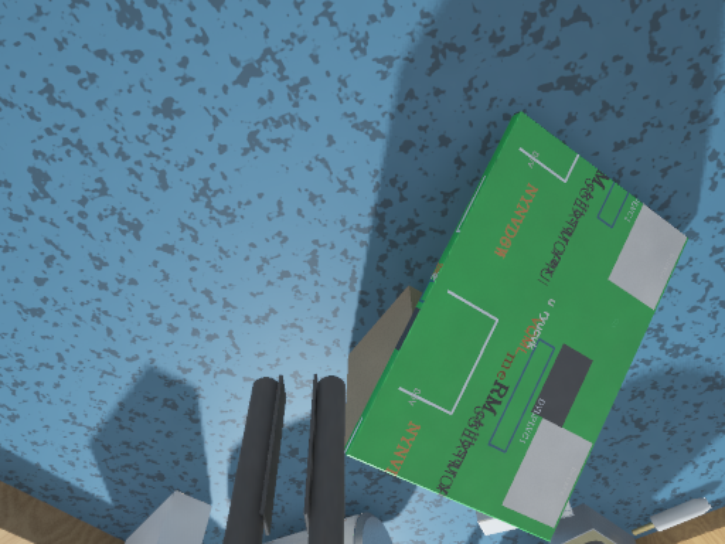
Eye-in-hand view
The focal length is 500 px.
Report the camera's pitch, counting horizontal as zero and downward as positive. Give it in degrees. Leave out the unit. 57
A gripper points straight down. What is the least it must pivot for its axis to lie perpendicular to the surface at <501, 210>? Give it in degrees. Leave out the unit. 34
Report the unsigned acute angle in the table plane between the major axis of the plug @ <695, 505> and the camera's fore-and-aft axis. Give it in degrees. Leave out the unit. 46
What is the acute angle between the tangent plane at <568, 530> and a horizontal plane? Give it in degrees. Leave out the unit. 89
